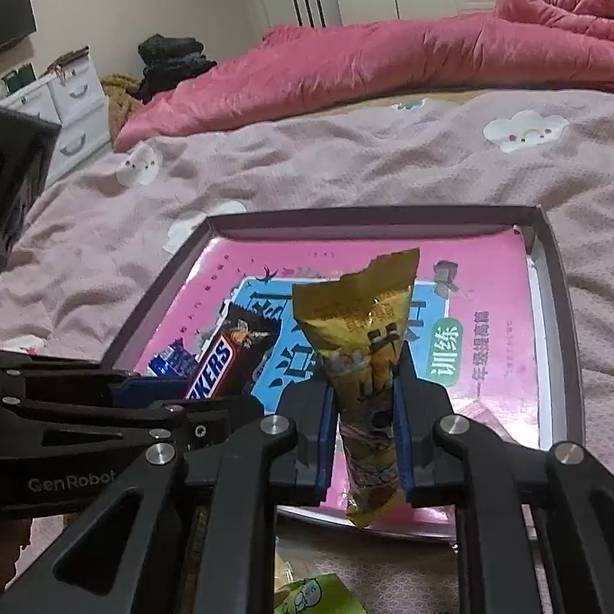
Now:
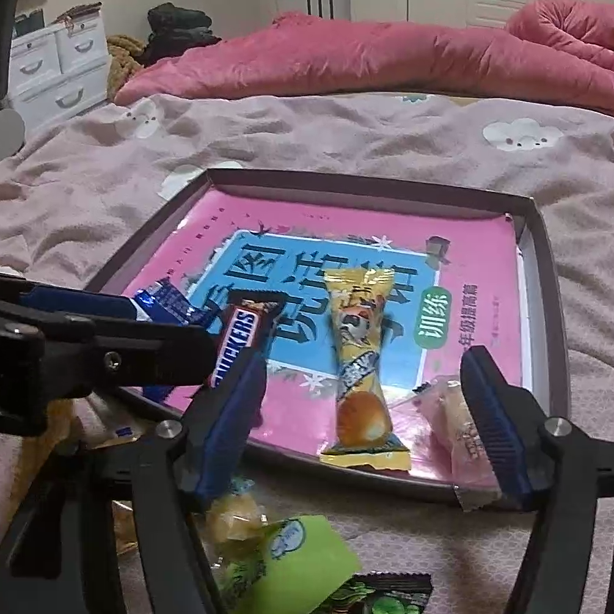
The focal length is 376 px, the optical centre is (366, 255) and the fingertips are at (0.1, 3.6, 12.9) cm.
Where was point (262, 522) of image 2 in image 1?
[288, 579]
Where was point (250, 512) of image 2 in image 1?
[279, 570]
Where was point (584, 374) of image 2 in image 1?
[604, 396]
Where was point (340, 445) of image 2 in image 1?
[362, 502]
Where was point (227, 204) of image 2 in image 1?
[231, 251]
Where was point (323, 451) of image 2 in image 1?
[346, 511]
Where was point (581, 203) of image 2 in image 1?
[593, 200]
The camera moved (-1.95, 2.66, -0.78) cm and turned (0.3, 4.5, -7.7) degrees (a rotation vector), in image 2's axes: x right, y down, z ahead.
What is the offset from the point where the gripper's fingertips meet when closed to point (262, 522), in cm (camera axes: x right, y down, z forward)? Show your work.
In image 1: (288, 579)
Lens distortion: too large to triangulate
Depth ≈ 12.0 cm
Right of the camera ≈ -4.2 cm
Down from the camera ≈ 10.8 cm
From the fingertips = (right, down, depth) − fingertips = (-4.2, 10.8, 12.0) − (0.1, 3.6, 12.9) = (-4.3, 7.2, -0.9) cm
Between the fingers? no
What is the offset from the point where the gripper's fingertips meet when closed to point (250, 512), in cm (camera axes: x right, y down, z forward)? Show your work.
In image 1: (279, 570)
Lens distortion: too large to triangulate
Depth ≈ 12.3 cm
Right of the camera ≈ -4.8 cm
Down from the camera ≈ 10.6 cm
From the fingertips = (right, down, depth) − fingertips = (-4.8, 10.6, 12.3) − (0.1, 3.6, 12.9) = (-4.9, 7.0, -0.6) cm
Between the fingers? no
